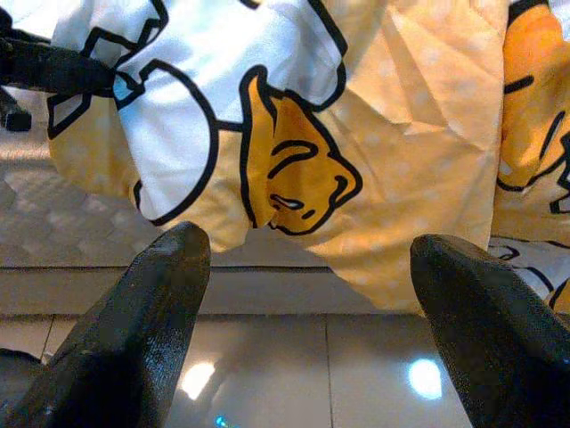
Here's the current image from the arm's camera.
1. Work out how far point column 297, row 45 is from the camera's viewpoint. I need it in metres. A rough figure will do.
The camera is 0.22 m from point column 297, row 45.
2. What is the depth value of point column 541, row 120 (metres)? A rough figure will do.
It's about 0.24 m away.
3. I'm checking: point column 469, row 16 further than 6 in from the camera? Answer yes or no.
yes
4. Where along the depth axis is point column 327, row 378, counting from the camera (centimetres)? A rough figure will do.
It's about 67 cm away.
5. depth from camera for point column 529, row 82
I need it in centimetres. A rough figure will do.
Close to 22 cm.
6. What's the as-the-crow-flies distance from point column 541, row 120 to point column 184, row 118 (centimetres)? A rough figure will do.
About 24 cm.
